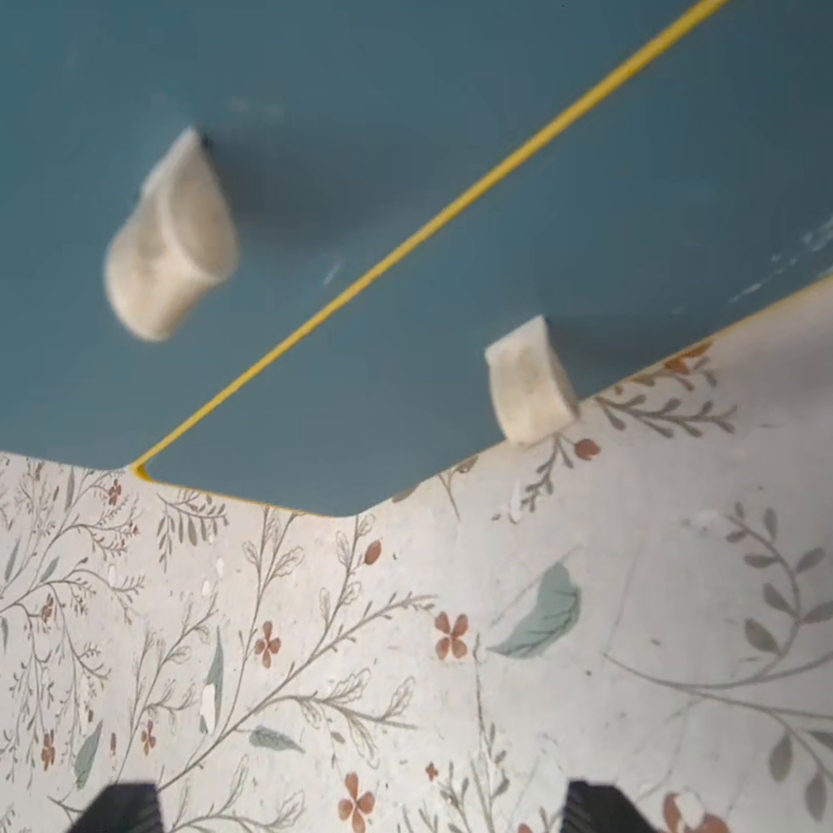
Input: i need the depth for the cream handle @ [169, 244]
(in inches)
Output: Approximately 3.2 inches
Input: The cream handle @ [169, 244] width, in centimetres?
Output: Approximately 1.9 centimetres
